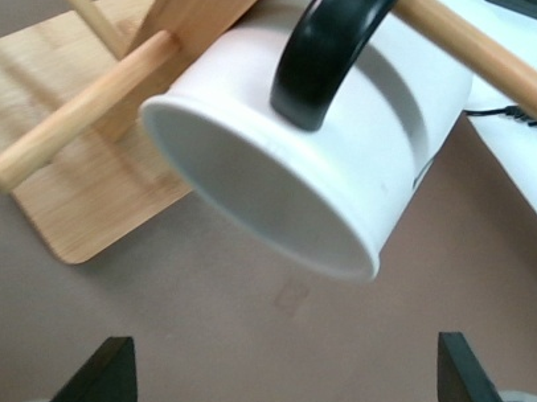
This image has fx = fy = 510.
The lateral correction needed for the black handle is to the right.
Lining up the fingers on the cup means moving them 6 millimeters to the right and 63 millimeters up.
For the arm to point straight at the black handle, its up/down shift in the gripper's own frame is 98 millimeters up.
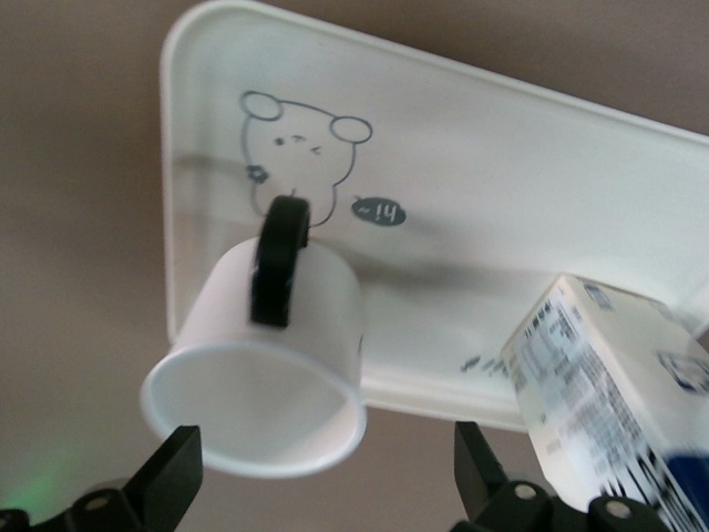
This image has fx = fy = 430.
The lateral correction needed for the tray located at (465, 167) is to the right.
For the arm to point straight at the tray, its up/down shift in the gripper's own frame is 107 millimeters up.
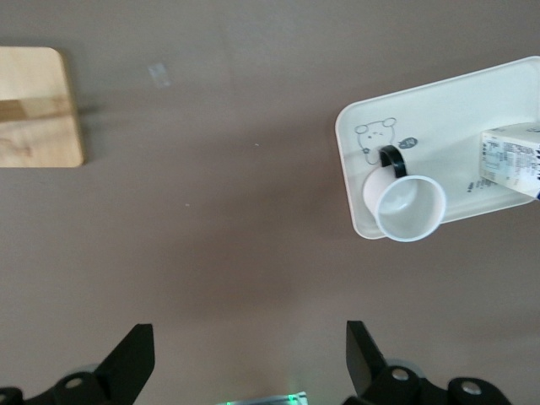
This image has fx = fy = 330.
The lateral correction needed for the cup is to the right.
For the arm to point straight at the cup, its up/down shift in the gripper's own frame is 36 millimeters up.
